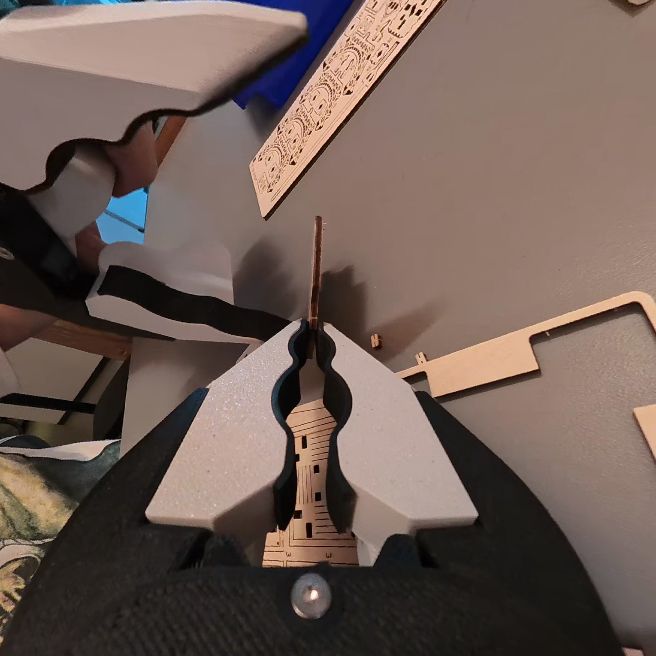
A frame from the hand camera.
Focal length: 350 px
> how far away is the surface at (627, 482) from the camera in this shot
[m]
Roughly 0.084 meters.
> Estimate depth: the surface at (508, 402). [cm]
About 10.8 centimeters from the camera.
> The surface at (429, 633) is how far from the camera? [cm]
Roughly 4.3 centimeters from the viewpoint.
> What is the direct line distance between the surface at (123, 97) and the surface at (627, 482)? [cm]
About 14.7 centimeters, straight-line.
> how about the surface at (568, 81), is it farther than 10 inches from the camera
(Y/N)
N
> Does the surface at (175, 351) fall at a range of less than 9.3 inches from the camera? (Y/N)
N
